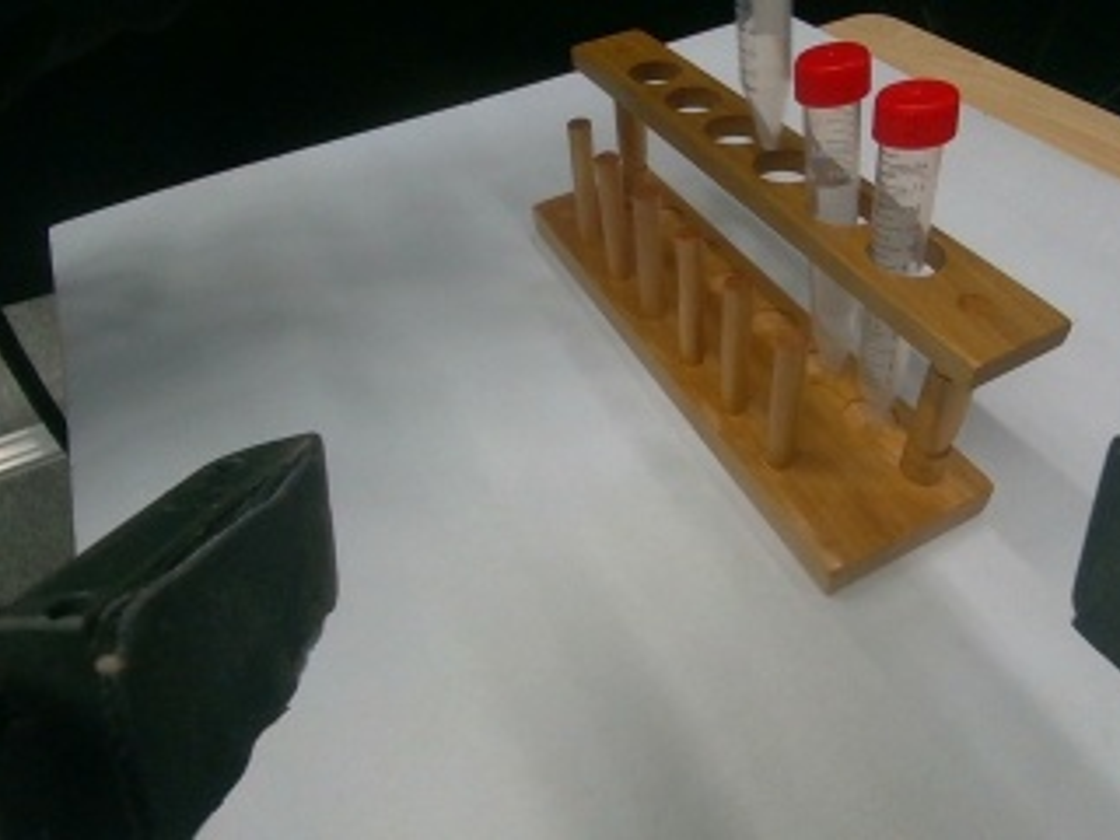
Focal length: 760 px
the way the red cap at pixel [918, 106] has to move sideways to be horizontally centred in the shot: left.
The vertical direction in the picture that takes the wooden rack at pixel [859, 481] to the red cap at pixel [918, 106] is up.
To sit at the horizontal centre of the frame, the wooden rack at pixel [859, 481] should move left.
